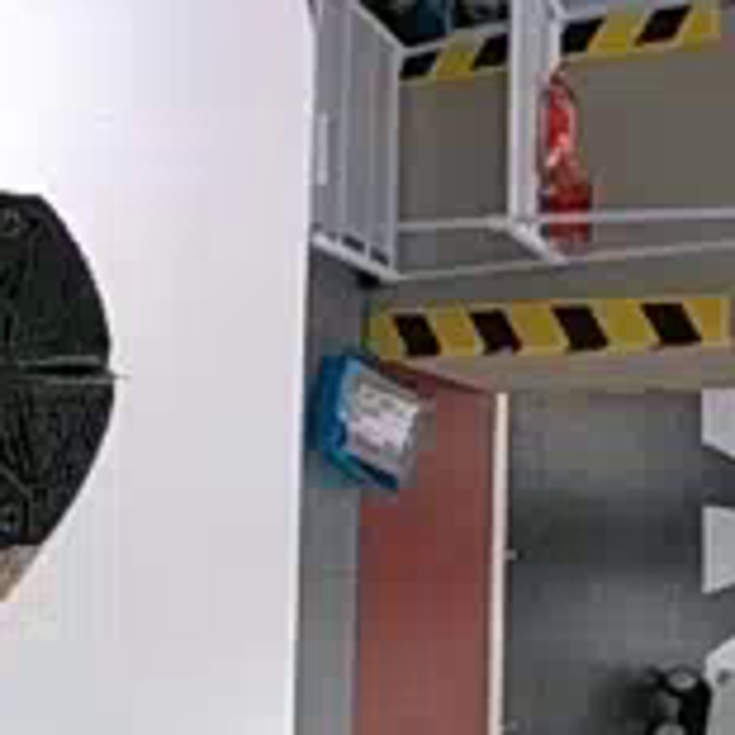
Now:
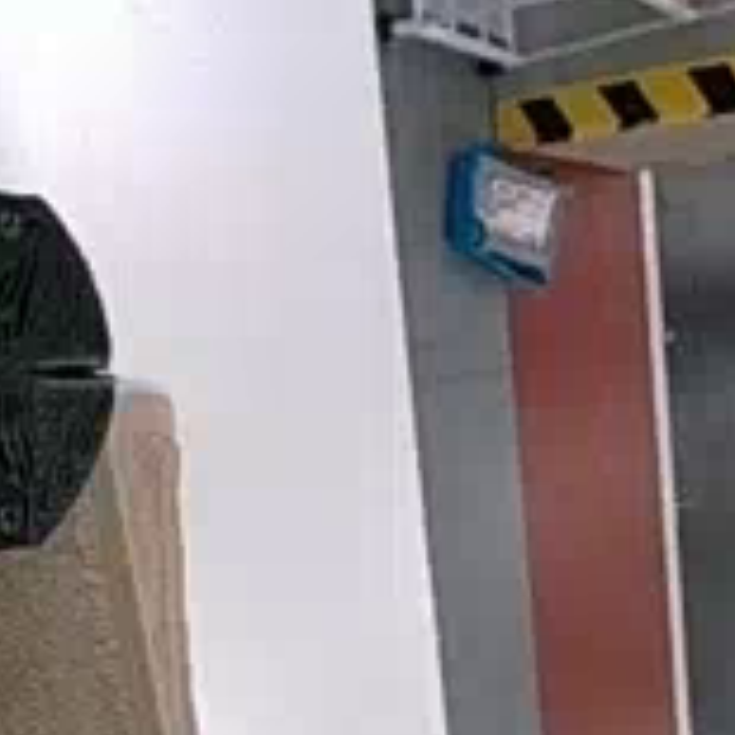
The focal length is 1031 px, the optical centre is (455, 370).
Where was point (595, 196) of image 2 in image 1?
[454, 413]
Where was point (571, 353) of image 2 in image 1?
[415, 561]
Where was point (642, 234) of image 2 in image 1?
[494, 454]
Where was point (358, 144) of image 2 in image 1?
[281, 357]
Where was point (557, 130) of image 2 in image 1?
[425, 346]
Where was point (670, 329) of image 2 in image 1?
[512, 548]
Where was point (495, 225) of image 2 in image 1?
[356, 429]
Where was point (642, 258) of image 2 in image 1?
[491, 476]
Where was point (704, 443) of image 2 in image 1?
[534, 665]
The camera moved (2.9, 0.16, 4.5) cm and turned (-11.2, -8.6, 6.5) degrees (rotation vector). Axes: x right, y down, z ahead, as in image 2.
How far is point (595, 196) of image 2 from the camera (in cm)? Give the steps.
Same point in image 1: (454, 413)
Lens distortion: small
With the camera's turn undone = (454, 413) rotated by (11.2, 8.6, -6.5) degrees = (604, 200)
Disparity in x = 604 - 595 = 9 px, too small to triangulate
Depth ≈ 266.1 cm
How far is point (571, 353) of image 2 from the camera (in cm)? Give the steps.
Same point in image 1: (415, 561)
Lens distortion: small
With the camera's turn undone = (415, 561) rotated by (11.2, 8.6, -6.5) degrees = (580, 352)
Disparity in x = 580 - 571 = 9 px, too small to triangulate
Depth ≈ 248.7 cm
